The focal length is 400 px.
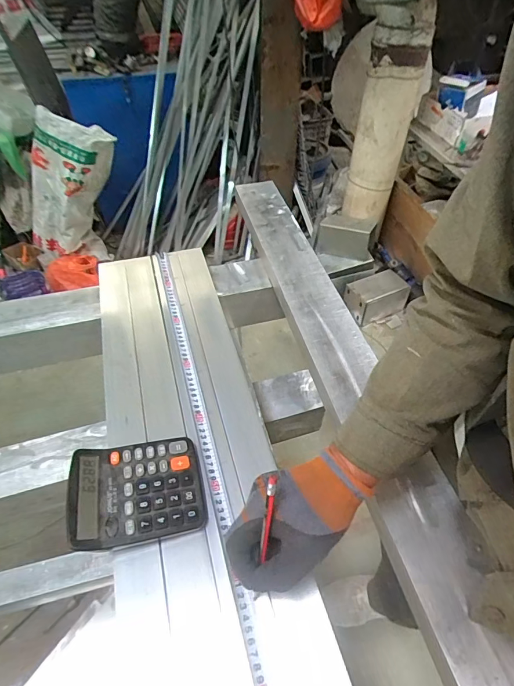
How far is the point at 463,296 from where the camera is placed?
1.189ft

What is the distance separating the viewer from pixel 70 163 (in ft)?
5.073

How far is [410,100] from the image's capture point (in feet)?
4.936

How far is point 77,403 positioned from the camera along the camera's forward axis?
147.5cm

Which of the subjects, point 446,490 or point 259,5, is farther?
point 259,5

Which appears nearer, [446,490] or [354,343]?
[446,490]

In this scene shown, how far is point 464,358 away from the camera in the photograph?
1.191 ft

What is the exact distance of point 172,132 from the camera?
177.5cm

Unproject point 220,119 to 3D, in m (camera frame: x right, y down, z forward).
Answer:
(-0.170, -1.027, 1.855)

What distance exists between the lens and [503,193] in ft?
0.885

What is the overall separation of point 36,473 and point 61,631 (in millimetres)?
618

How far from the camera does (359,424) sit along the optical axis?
0.396 m

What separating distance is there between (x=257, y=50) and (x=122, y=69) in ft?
1.789

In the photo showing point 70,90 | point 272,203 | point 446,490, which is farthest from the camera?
point 70,90

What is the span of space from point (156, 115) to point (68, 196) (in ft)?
1.607

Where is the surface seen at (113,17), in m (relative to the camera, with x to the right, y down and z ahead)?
(-0.573, -1.300, 1.608)

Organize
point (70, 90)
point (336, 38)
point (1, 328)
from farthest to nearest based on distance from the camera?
point (70, 90) > point (336, 38) > point (1, 328)

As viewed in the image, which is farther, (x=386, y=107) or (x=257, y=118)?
(x=257, y=118)

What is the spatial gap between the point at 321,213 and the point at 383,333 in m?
0.721

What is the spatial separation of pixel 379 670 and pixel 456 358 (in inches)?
39.83

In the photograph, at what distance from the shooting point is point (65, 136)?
4.958 ft

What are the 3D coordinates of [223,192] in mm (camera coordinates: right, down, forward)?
(-166, -738, 1976)

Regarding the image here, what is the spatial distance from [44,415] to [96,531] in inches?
45.78
